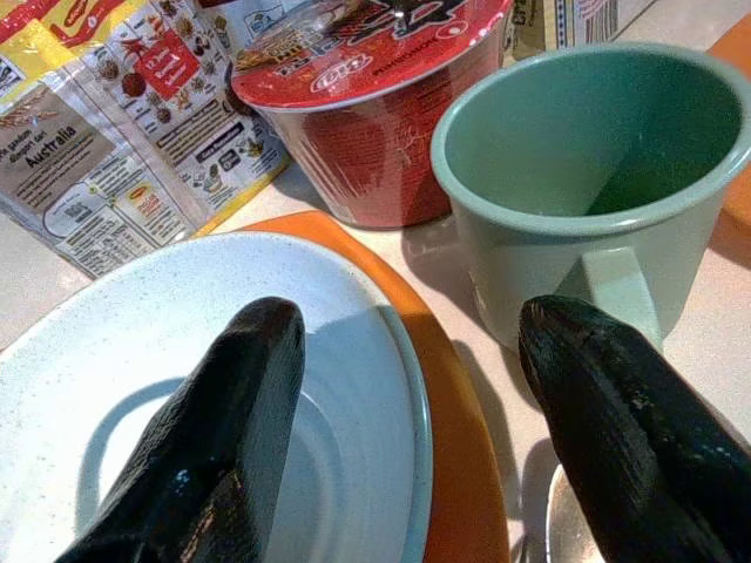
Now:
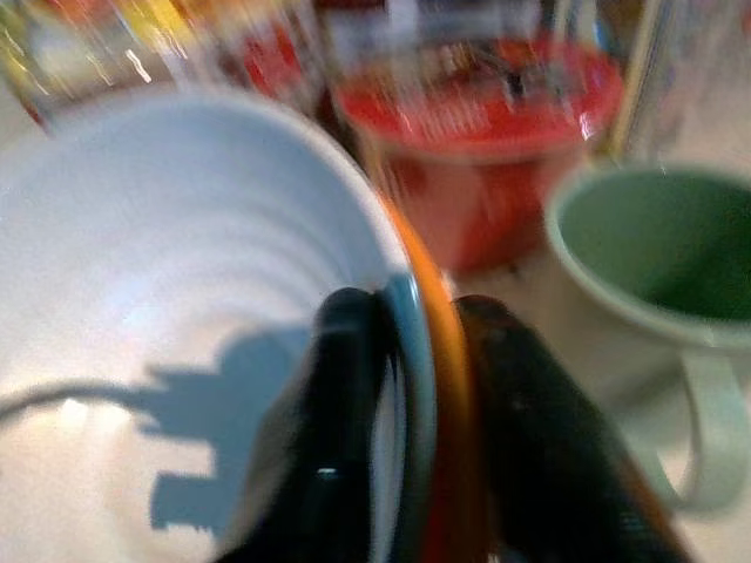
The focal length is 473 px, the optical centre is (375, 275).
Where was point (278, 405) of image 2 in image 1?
on the gripper
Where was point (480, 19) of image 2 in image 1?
out of view
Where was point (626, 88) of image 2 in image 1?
out of view
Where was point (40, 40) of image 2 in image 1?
out of view
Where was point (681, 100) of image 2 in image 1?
out of view
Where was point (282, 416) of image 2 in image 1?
on the gripper
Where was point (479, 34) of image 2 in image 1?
out of view
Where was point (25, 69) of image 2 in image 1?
out of view
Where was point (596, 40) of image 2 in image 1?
out of view
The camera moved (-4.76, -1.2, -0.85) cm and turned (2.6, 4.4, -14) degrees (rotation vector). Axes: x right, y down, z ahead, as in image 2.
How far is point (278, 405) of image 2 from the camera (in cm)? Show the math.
In image 1: it moves with the camera, so can't triangulate
Depth ~ 6.9 cm
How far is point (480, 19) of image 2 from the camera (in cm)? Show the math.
In image 1: out of view, so can't triangulate
Depth ~ 27.0 cm
